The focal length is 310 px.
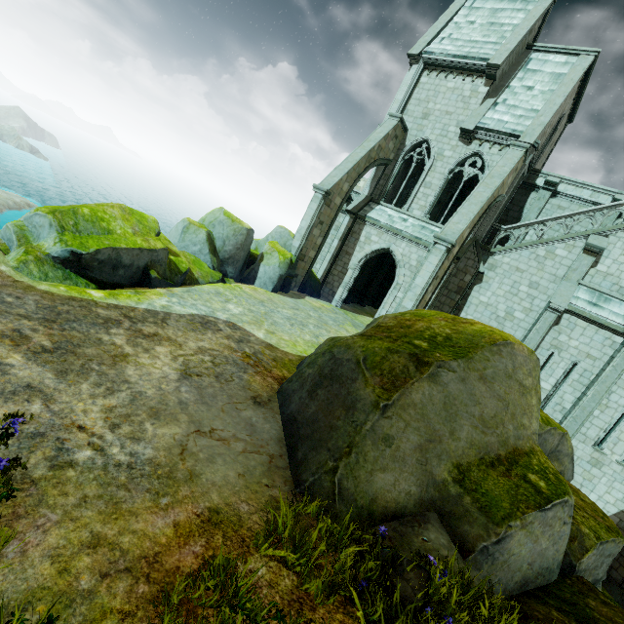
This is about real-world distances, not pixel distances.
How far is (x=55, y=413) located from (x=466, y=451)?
20.3 feet

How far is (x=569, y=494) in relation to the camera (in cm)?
538

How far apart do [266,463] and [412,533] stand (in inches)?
89.5

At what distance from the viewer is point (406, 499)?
187 inches

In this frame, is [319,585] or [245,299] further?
[245,299]

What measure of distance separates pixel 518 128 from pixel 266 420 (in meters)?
19.4

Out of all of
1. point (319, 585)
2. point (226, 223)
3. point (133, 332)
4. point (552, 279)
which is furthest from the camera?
point (552, 279)

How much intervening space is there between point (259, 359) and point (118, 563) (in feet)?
17.6

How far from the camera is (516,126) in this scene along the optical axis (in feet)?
53.5

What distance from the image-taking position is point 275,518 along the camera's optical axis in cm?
388

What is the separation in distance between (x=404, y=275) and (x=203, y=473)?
16393mm

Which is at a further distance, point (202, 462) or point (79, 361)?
point (79, 361)

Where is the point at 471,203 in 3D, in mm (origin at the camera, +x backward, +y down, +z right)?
(-14094, -4911, 7201)

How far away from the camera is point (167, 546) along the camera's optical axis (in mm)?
3014

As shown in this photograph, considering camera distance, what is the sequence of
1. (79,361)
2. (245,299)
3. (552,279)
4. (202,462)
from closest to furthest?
(202,462)
(79,361)
(245,299)
(552,279)

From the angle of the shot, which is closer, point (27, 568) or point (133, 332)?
point (27, 568)

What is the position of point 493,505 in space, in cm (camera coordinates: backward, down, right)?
(-473, 294, 276)

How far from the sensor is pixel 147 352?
5.95 metres

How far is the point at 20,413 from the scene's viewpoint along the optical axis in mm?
3617

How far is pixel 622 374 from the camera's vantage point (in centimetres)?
1337

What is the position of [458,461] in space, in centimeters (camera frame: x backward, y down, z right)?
(-530, 254, 249)

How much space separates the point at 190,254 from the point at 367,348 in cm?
923

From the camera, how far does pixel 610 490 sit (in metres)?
13.7
